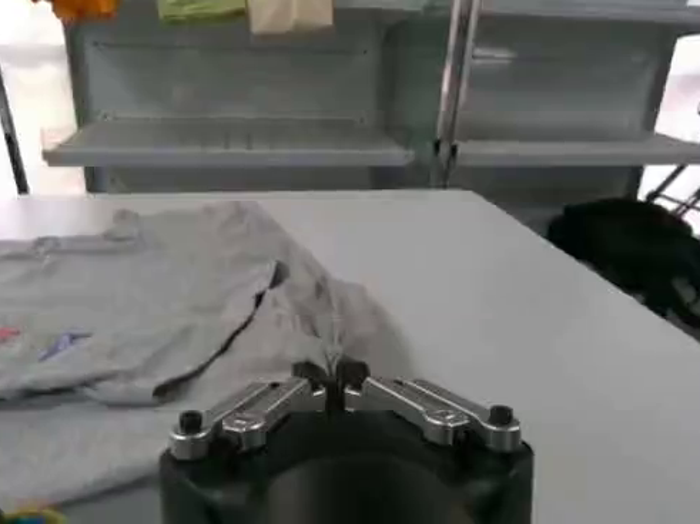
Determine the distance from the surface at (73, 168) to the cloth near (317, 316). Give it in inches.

64.8

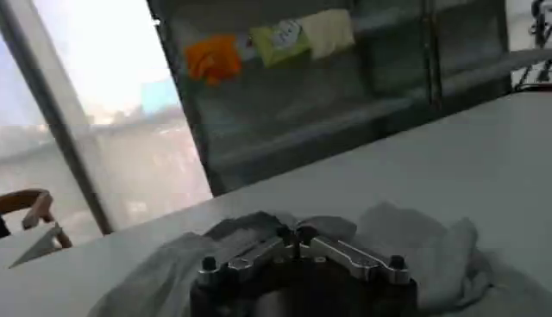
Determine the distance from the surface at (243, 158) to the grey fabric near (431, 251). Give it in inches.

34.8

